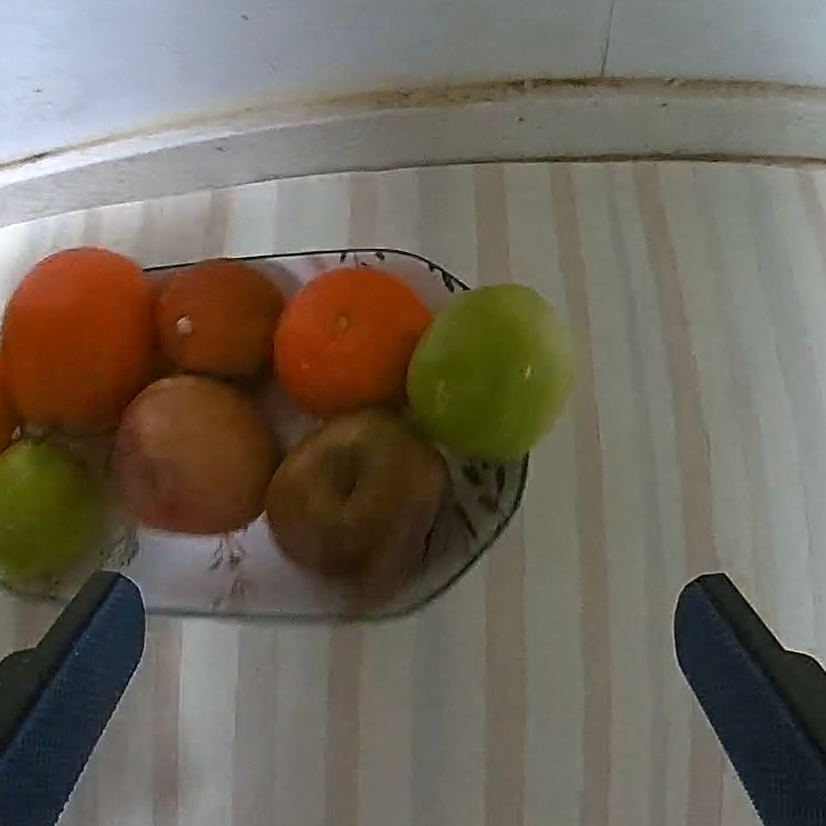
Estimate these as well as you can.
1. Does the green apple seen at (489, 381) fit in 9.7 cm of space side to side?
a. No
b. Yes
b.
